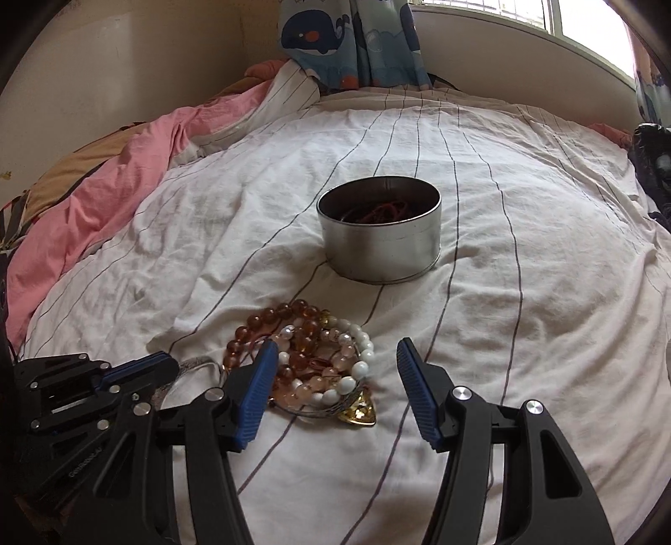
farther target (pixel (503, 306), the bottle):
Not found.
line length the gold pendant at (359, 412) to pixel (321, 378) (cm):
2.7
